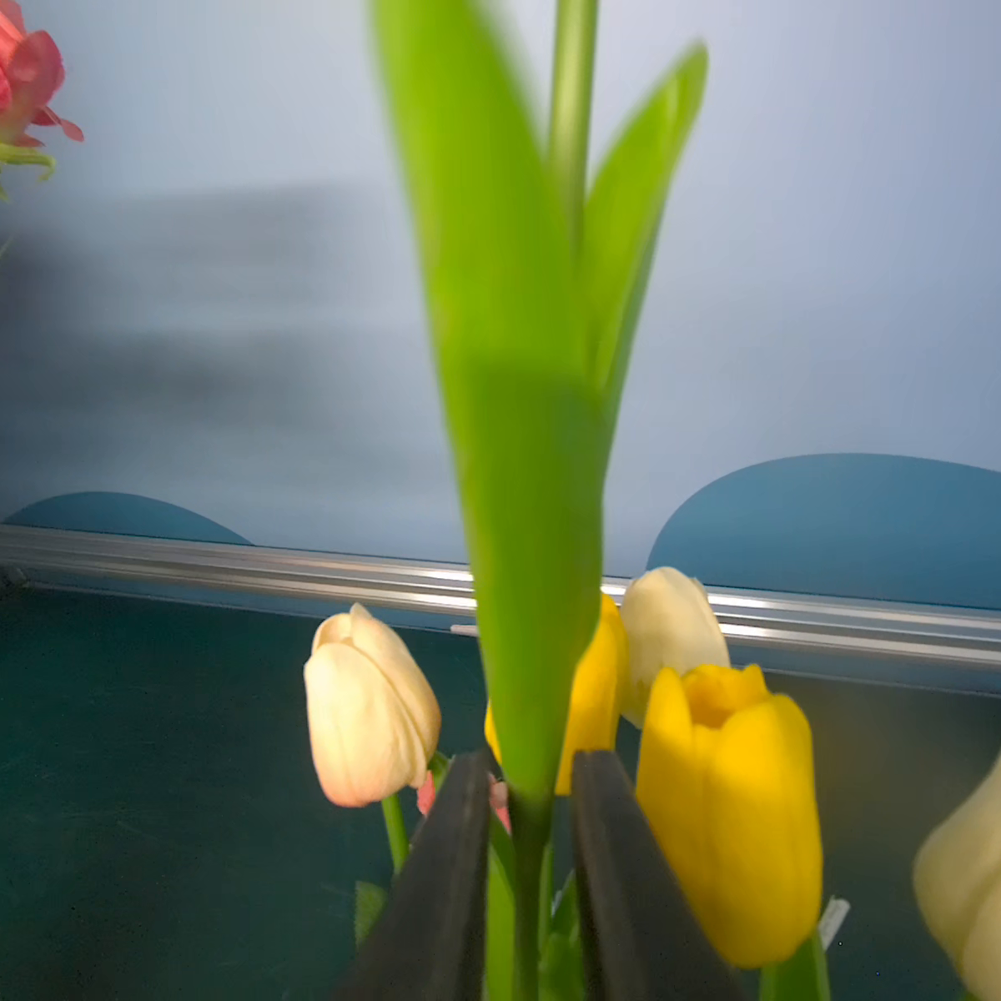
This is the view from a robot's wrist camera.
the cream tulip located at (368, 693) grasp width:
3.1 centimeters
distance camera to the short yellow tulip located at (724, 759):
10.0 centimeters
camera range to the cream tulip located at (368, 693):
14.5 centimeters
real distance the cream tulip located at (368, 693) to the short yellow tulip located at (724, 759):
8.8 centimeters
